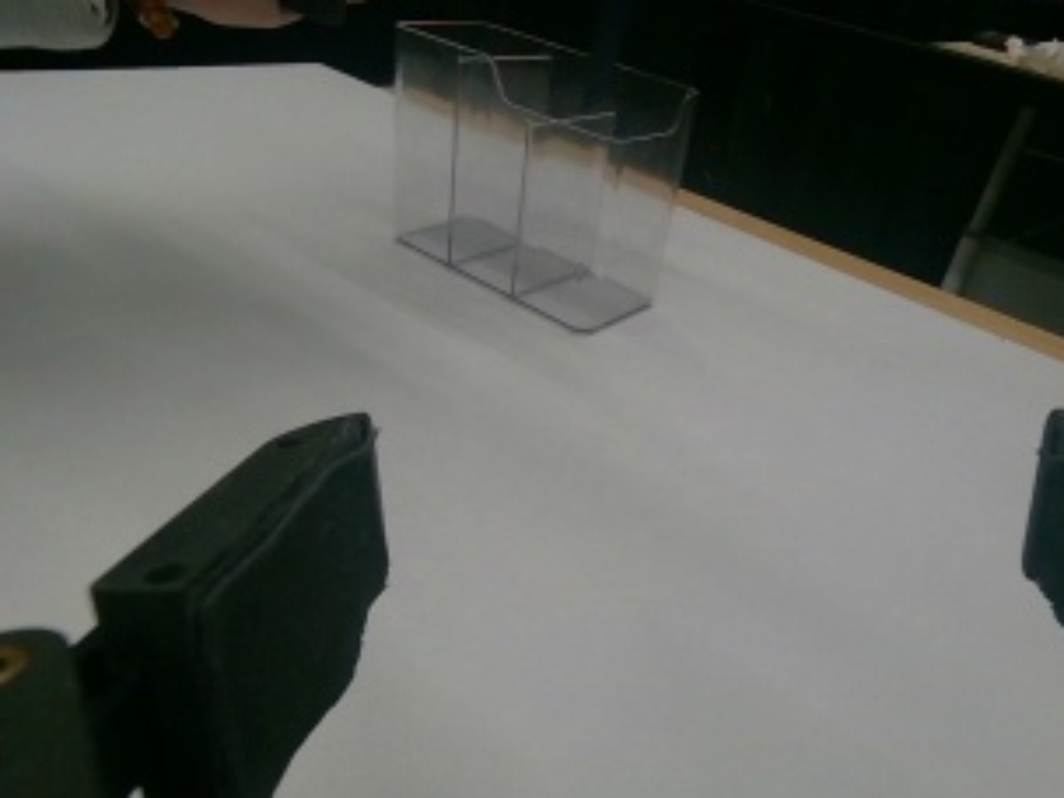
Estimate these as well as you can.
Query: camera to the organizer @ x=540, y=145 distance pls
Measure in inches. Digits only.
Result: 12.1
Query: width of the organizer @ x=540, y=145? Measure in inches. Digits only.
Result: 5.3
